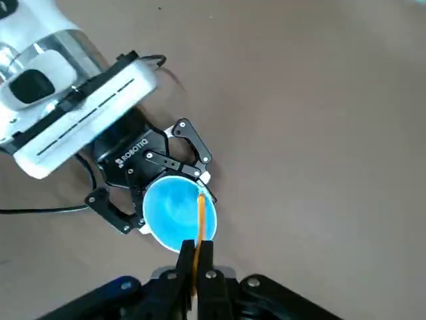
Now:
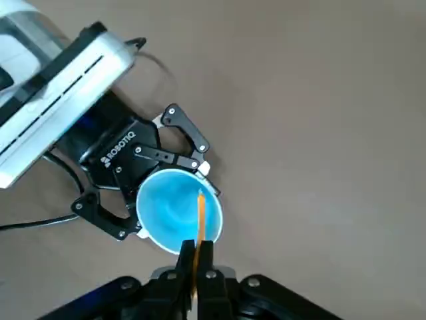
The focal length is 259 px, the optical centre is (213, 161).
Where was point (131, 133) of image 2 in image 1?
[144, 140]
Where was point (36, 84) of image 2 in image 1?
[78, 98]
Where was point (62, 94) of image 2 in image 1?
[97, 107]
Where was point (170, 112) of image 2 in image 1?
[181, 125]
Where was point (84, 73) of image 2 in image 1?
[117, 92]
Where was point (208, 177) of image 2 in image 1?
[208, 185]
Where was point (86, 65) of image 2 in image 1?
[119, 85]
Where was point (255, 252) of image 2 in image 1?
[243, 257]
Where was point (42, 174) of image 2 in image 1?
hidden
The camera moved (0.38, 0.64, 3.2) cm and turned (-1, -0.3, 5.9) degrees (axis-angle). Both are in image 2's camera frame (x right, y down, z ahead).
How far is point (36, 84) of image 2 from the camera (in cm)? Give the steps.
In image 1: (78, 98)
Lens distortion: small
Corrected for the turn = (78, 98) rotated by (1, 0.3, -5.9) degrees = (73, 108)
Parallax in x = 73 − 36 = 37 px
Pixels from centre = 73 − 213 = -140 px
Depth = (focal length × move right − pixels from centre × move ahead) ÷ parallax = (259 × 0.38 − (-140) × 3.2) ÷ 37 = (98.42 − (-448)) ÷ 37 = 546.42 ÷ 37 = 14.8 cm
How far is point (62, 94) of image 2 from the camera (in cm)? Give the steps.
In image 1: (97, 107)
Lens distortion: small
Corrected for the turn = (97, 107) rotated by (1, 0.3, -5.9) degrees = (93, 115)
Parallax in x = 93 − 62 = 31 px
Pixels from centre = 93 − 213 = -120 px
Depth = (focal length × move right − pixels from centre × move ahead) ÷ parallax = (259 × 0.38 − (-120) × 3.2) ÷ 31 = (98.42 − (-384)) ÷ 31 = 482.42 ÷ 31 = 15.6 cm
